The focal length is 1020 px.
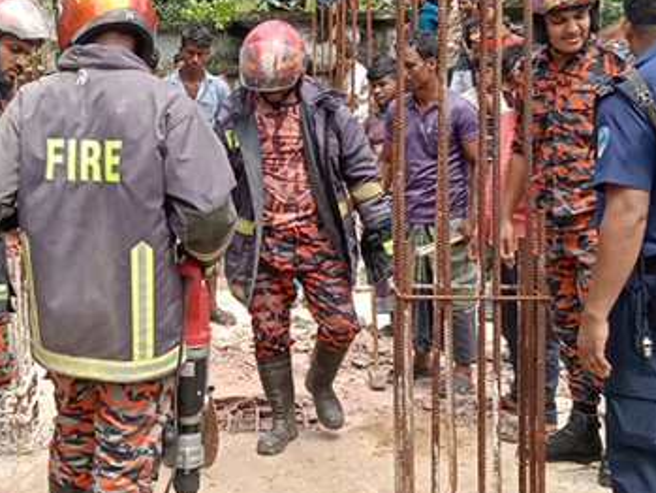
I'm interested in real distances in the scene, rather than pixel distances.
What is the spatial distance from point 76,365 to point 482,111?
4.45ft

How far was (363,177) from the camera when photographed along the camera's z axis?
15.1 feet

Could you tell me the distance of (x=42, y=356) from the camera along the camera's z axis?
2988 millimetres

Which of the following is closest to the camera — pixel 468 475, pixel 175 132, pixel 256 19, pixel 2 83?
pixel 175 132

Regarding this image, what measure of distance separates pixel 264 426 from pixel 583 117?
218cm

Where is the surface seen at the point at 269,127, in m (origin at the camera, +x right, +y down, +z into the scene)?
(-0.26, -0.54, 4.60)

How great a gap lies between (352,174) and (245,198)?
1.62 feet

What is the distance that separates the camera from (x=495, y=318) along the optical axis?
303 centimetres

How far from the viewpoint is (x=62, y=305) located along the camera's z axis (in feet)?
9.38

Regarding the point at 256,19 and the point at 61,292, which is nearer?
the point at 61,292

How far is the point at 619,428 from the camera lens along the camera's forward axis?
10.0ft

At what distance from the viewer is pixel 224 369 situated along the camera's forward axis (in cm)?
625

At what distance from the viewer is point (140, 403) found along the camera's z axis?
299cm

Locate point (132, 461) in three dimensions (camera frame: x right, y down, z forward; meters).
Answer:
(-0.58, 0.63, 2.99)

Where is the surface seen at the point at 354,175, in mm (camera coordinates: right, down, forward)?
(117, -316, 4600)

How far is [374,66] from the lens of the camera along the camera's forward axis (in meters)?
6.24

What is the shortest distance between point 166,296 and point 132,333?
15 centimetres

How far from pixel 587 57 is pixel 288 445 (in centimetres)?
220

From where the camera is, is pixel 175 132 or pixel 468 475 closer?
pixel 175 132

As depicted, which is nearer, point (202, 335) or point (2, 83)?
point (202, 335)

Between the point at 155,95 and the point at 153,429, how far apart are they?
3.27 feet

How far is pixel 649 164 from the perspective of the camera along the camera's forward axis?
289 cm

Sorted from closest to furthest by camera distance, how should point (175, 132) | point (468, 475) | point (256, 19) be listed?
point (175, 132)
point (468, 475)
point (256, 19)
